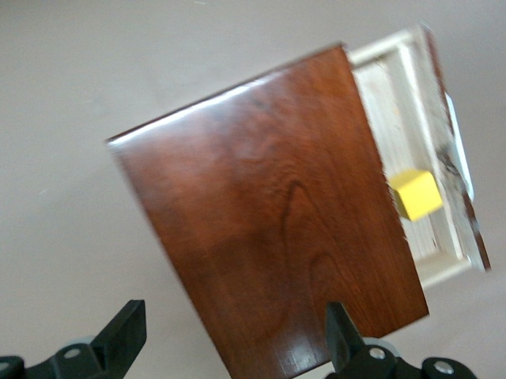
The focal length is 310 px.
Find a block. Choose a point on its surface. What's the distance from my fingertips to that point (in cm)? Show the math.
Where the fingertips would meet: pixel (236, 308), depth ≈ 16.4 cm
Block: pixel (417, 195), depth ≈ 40.0 cm
Forward = object depth - fingertip depth = 40.0 - 16.4 = 23.6 cm
Right of the fingertips ≈ 22.2 cm
Down from the fingertips ≈ -5.9 cm
Straight-line distance = √(forward² + right² + down²) = √(23.6² + 22.2² + (-5.9)²) = 32.9 cm
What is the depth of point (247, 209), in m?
0.33
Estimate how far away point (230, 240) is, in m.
0.33
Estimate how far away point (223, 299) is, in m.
0.35
